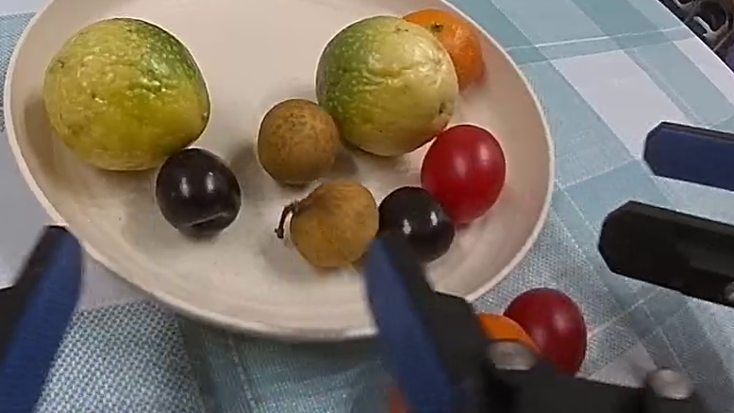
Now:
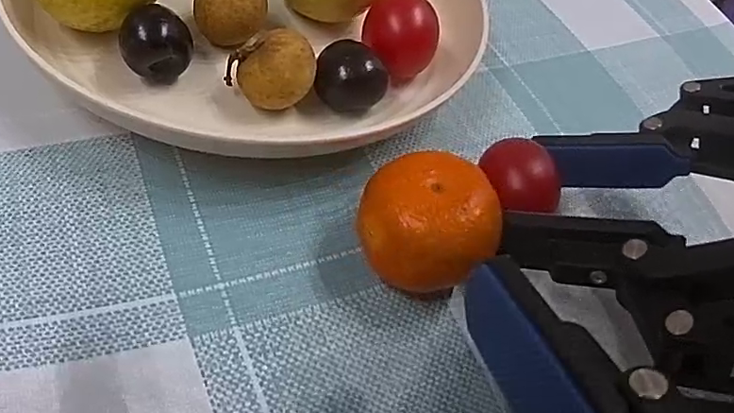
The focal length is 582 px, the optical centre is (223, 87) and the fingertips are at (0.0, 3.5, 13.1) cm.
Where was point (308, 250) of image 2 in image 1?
out of view
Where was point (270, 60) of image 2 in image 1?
[330, 218]
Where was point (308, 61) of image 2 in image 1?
[370, 218]
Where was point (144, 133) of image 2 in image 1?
[189, 311]
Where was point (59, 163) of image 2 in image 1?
[91, 335]
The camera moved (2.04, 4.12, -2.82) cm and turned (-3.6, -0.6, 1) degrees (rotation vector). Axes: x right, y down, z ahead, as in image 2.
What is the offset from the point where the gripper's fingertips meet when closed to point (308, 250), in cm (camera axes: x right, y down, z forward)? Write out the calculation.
In image 1: out of view, so can't triangulate
Estimated depth ≈ 19.0 cm
Right of the camera ≈ 2.9 cm
Down from the camera ≈ 5.5 cm
Offset = (right, down, depth) − fingertips = (2.9, 5.5, 19.0) − (0.0, 3.5, 13.1) = (2.9, 2.0, 5.9) cm
Between the fingers? no
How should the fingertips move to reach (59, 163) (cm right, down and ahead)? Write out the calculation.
In image 1: (91, 335)
Lens distortion: too large to triangulate
Estimated depth ≈ 20.6 cm
Right of the camera ≈ -6.0 cm
Down from the camera ≈ 2.8 cm
Offset = (right, down, depth) − fingertips = (-6.0, 2.8, 20.6) − (0.0, 3.5, 13.1) = (-6.0, -0.7, 7.5) cm
Between the fingers? no
